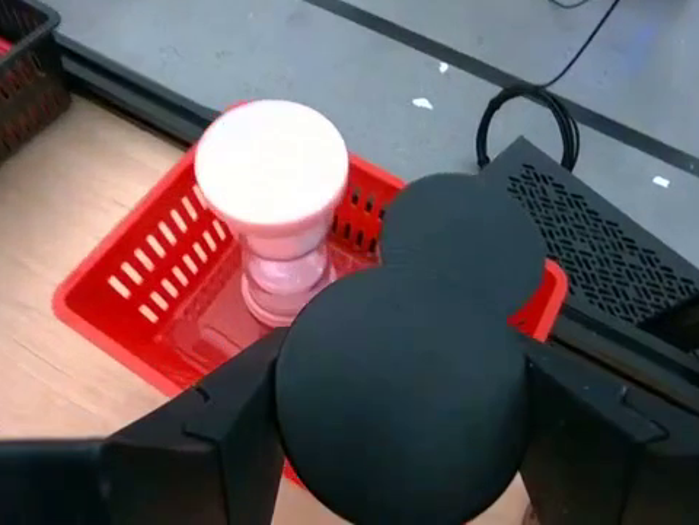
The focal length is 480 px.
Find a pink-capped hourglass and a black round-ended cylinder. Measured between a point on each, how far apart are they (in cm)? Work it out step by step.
Pink-capped hourglass: at (273, 197), depth: about 13.3 cm
Black round-ended cylinder: at (409, 350), depth: about 8.7 cm
Offset across the image: about 4.7 cm
Depth offset = 13.3 - 8.7 = 4.6 cm
Total distance = sqrt(offset across the image^2 + depth offset^2) = sqrt(4.7^2 + 4.6^2) = 6.6 cm
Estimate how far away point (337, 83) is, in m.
1.467
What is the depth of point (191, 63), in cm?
146.0
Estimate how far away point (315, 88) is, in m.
1.453
